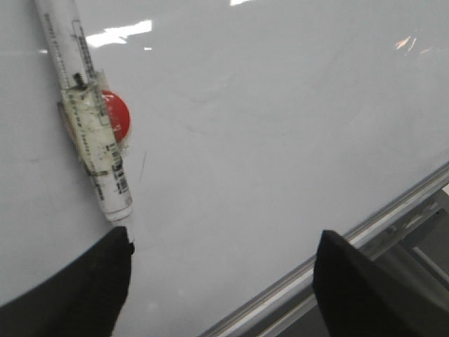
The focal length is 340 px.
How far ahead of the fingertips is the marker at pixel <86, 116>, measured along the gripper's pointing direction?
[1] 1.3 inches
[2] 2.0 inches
[2]
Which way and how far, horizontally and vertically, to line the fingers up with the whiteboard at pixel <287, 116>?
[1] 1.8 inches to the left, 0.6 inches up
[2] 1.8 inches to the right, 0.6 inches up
[2]
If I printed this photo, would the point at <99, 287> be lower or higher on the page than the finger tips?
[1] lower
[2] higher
[1]
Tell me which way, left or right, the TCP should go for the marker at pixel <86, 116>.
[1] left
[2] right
[1]
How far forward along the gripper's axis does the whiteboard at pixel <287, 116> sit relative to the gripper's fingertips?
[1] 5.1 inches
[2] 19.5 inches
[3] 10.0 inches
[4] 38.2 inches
[1]
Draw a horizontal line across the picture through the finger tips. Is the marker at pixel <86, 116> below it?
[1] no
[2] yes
[1]
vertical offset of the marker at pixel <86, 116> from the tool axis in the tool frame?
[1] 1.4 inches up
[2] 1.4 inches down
[1]
